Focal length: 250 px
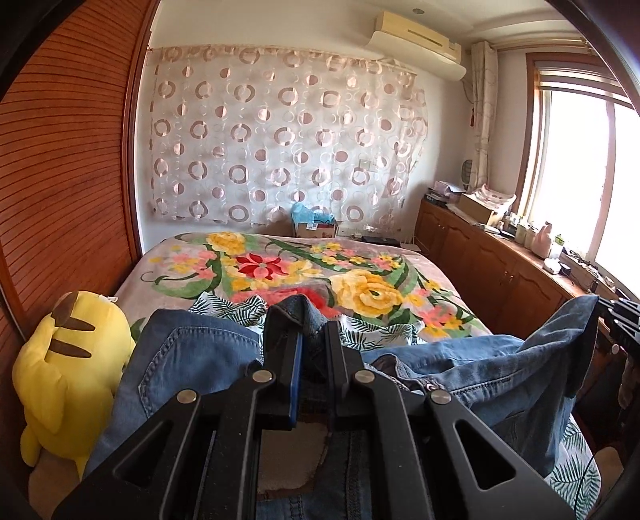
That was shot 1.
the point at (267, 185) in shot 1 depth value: 171 cm
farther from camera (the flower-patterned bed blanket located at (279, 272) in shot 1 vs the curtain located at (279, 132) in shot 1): the curtain
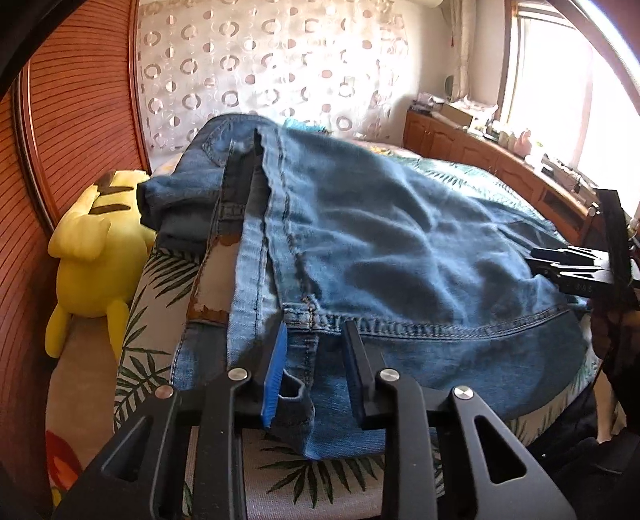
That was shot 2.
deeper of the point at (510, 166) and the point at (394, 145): the point at (394, 145)
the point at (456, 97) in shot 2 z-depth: 146 cm
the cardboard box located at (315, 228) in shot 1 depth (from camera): 172 cm
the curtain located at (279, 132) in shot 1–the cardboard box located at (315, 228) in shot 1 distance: 75 cm
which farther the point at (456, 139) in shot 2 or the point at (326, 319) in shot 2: the point at (456, 139) in shot 2
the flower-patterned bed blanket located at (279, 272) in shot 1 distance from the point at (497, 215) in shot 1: 150 cm
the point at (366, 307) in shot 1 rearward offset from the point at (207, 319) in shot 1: 61 cm
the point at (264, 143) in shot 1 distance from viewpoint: 156 cm
